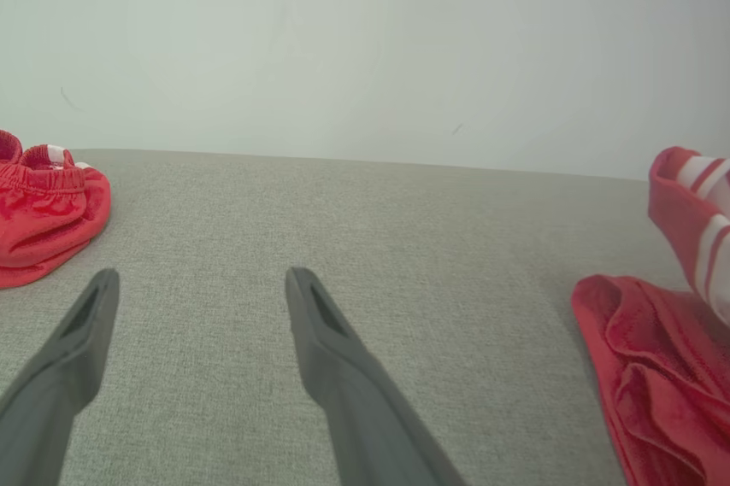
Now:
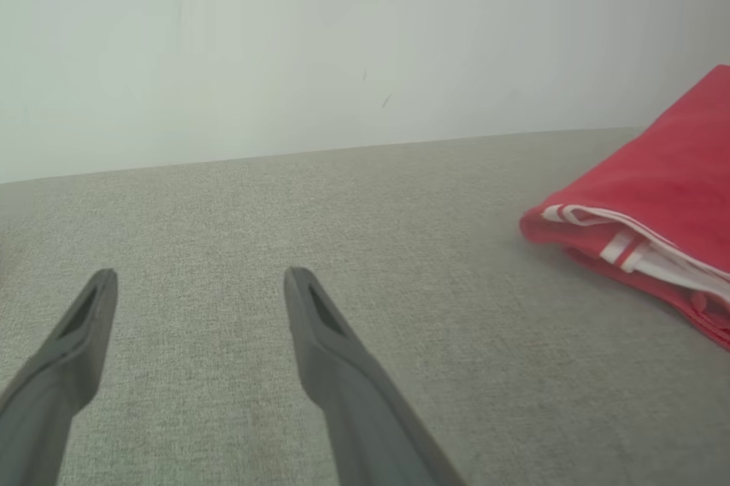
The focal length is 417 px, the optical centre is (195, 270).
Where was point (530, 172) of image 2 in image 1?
[588, 206]
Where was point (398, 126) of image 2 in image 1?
[466, 154]
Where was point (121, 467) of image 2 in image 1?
[229, 363]
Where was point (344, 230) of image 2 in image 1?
[416, 225]
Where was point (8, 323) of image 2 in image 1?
[130, 252]
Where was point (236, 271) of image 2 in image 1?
[322, 241]
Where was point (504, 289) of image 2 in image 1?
[552, 289]
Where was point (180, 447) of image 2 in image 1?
[276, 356]
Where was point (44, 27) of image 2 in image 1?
[160, 17]
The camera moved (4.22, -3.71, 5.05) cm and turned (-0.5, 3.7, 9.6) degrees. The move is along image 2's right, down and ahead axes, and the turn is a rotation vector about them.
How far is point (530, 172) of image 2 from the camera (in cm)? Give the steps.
Same point in image 1: (588, 206)
Lens distortion: too large to triangulate
Depth ≈ 32.2 cm
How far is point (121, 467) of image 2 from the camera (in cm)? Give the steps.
Same point in image 1: (229, 363)
Lens distortion: small
With the camera's turn undone = (229, 363) rotated by (0.5, -3.7, -9.6) degrees = (217, 354)
Disparity in y = 354 - 467 = -113 px
Pixels from centre = 354 - 270 = 84 px
Depth = (focal length · move down - pixels from centre · move ahead) / disparity = (417 · (-3.71) - 84 · 5.05) / (-113) = (-1547.07 - 424.2) / (-113) = -1971.27 / (-113) = 17.4 cm
